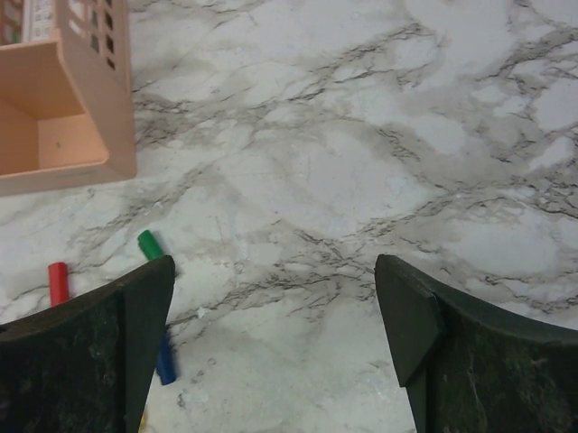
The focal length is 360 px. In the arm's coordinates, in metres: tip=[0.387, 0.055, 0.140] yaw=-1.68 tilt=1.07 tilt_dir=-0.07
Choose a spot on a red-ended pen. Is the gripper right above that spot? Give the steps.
Red-ended pen: at (57, 270)
Going straight down, the gripper lands at: (291, 272)
Gap right in the image ≈ -0.178 m
Gap up in the image ≈ 0.004 m
Image right, in the arm's axes = (cos(yaw), sin(yaw)) = (cos(-1.68), sin(-1.68)) = (-0.109, -0.994)
Image up, in the arm's axes = (-sin(yaw), cos(yaw)) = (0.994, -0.109)
Move = gap right * image right + gap up * image up = -0.178 * (-0.109, -0.994) + 0.004 * (0.994, -0.109) = (0.023, 0.176) m
New position = tip + move = (0.387, 0.055) + (0.023, 0.176) = (0.410, 0.231) m
Length of the move = sqrt(0.023^2 + 0.176^2) = 0.177 m
Lined up (within 0.02 m)? 0.177 >= 0.02, so no
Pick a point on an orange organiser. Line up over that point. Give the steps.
Orange organiser: at (67, 116)
Going straight down, the gripper lands at: (291, 272)
Gap right in the image ≈ -0.185 m
Gap up in the image ≈ 0.131 m
Image right, in the arm's axes = (cos(yaw), sin(yaw)) = (cos(-1.68), sin(-1.68)) = (-0.109, -0.994)
Image up, in the arm's axes = (-sin(yaw), cos(yaw)) = (0.994, -0.109)
Move = gap right * image right + gap up * image up = -0.185 * (-0.109, -0.994) + 0.131 * (0.994, -0.109) = (0.150, 0.170) m
New position = tip + move = (0.387, 0.055) + (0.150, 0.170) = (0.537, 0.225) m
Length of the move = sqrt(0.150^2 + 0.170^2) = 0.227 m
Lined up already (within 0.02 m)? 0.227 >= 0.02, so no
